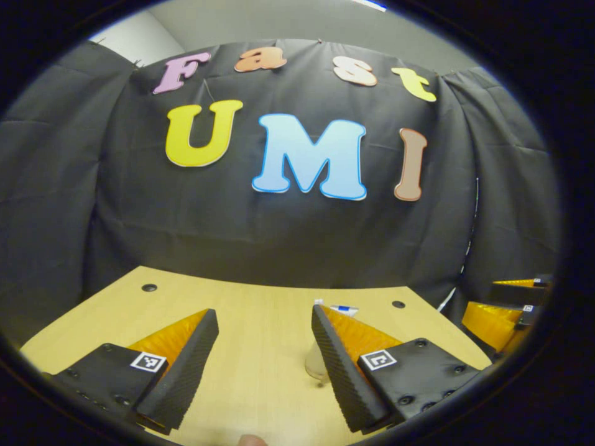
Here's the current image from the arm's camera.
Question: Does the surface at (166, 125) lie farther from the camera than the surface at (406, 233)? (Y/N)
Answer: N

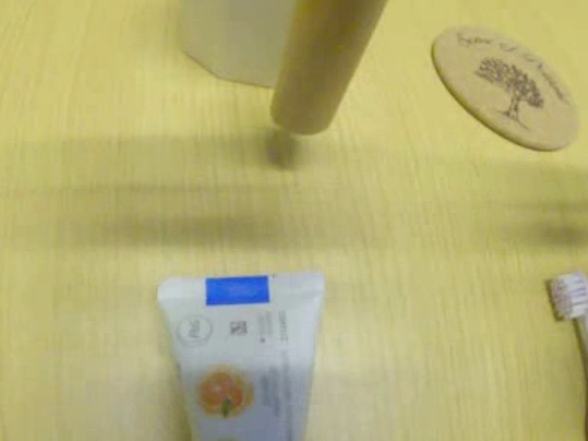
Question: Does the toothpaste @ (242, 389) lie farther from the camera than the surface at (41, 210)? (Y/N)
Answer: N

